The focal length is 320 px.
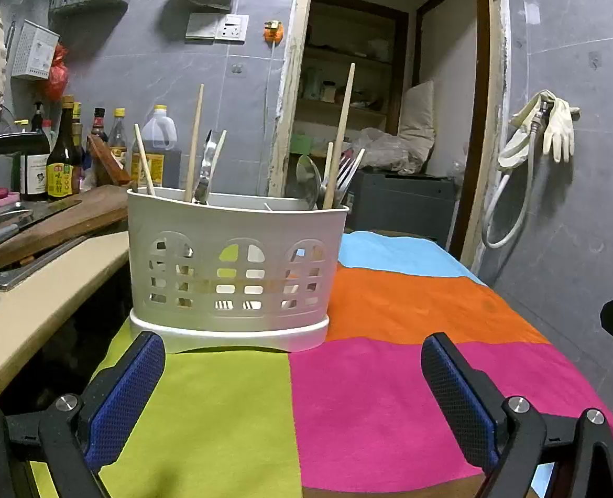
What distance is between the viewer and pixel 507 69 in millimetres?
837

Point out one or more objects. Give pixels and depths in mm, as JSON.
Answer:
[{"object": "tabletop", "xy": [367, 383], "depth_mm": 242}, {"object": "utensil caddy", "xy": [236, 258], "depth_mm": 235}]

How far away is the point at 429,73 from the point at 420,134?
1.409ft

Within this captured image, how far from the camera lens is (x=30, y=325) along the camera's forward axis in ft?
0.669

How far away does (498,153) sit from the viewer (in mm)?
928

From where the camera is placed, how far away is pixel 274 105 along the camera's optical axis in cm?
82.0

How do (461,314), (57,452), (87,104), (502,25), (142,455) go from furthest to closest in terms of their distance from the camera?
(502,25) > (87,104) > (461,314) > (142,455) > (57,452)

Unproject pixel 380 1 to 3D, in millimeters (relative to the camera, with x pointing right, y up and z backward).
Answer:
(553, 1757, -1752)

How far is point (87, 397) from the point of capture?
0.217ft

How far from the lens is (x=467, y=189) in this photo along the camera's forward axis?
3.499 ft

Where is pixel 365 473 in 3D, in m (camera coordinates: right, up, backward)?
(0.037, -0.134, -0.156)

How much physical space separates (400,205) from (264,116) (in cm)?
74.7

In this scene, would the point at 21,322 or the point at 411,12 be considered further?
the point at 411,12

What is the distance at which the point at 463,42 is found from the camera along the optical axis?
1.252 meters

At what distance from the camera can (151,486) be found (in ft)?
0.385

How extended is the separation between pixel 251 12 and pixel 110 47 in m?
0.434

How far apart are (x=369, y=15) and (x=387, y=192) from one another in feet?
4.985

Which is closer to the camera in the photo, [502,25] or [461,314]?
[461,314]
